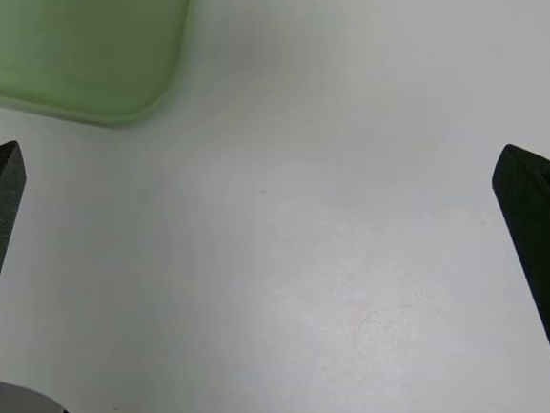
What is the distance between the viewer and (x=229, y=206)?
11.90 inches

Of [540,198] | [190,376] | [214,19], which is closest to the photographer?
[540,198]

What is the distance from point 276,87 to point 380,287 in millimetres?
109

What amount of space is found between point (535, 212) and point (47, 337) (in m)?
0.263

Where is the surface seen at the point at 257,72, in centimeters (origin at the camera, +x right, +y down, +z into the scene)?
(-0.9, -6.4, 29.5)

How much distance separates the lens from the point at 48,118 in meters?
0.293

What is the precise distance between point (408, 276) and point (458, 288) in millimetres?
25

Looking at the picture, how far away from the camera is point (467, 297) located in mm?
312

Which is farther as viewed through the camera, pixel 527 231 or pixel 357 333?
pixel 357 333

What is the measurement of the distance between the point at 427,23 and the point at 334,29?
4.3 cm

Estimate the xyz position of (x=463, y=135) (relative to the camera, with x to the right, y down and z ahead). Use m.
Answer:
(0.088, -0.033, 0.303)

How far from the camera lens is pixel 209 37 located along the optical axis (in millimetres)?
292

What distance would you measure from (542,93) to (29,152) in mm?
247

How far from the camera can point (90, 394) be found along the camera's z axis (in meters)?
0.311

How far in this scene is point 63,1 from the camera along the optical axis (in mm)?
286

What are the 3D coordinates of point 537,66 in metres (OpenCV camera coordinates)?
(0.120, -0.065, 0.300)

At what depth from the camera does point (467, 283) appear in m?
0.311

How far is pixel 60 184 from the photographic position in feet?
0.976

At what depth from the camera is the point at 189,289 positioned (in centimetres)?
30.7

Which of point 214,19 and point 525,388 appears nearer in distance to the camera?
point 214,19

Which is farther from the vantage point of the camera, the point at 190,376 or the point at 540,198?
the point at 190,376

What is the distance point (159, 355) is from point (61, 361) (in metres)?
0.051

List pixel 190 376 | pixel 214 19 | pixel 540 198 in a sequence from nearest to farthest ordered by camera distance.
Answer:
pixel 540 198 → pixel 214 19 → pixel 190 376
